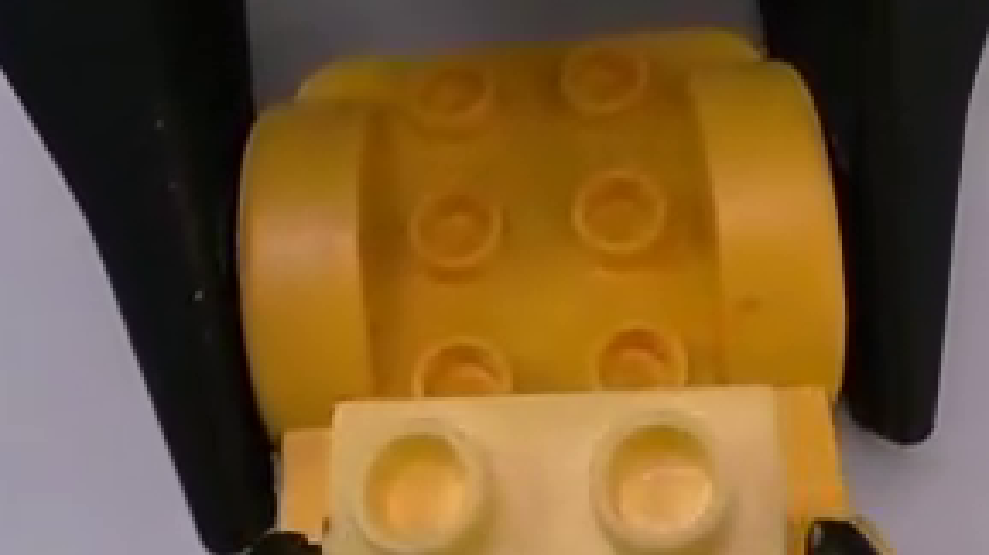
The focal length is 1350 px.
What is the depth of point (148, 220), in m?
0.11
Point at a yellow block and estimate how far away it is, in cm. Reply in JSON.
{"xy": [604, 214], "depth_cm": 12.8}
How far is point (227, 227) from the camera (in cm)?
12.5
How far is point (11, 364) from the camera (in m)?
0.15
